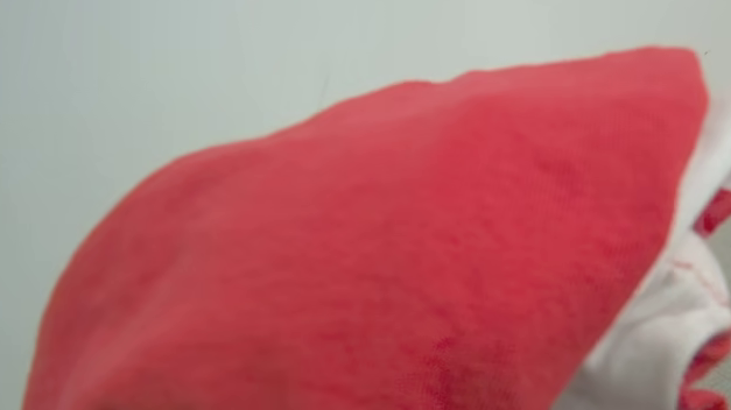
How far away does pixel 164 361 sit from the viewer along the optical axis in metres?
0.071

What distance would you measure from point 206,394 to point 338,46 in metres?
0.562

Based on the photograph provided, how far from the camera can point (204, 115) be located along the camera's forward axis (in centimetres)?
56.4

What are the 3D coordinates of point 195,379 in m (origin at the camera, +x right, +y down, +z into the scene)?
(-0.020, 0.021, 0.069)

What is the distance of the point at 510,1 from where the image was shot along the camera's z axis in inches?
26.55

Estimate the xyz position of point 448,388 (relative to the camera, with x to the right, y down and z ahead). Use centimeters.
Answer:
(1.0, 2.2, 6.6)

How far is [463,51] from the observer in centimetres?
67.0

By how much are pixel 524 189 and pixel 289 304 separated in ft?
0.119

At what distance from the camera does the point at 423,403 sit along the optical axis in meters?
0.066

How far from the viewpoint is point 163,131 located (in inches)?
21.73

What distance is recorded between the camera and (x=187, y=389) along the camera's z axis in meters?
0.069

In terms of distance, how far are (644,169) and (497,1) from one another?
63.5cm

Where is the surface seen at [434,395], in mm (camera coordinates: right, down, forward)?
(8, 23, 66)

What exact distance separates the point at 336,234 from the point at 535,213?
0.091ft

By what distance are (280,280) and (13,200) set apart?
0.520 meters

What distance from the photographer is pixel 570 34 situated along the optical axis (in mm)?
736

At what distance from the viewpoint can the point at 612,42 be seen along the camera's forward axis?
772 millimetres

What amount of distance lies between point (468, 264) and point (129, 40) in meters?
0.508
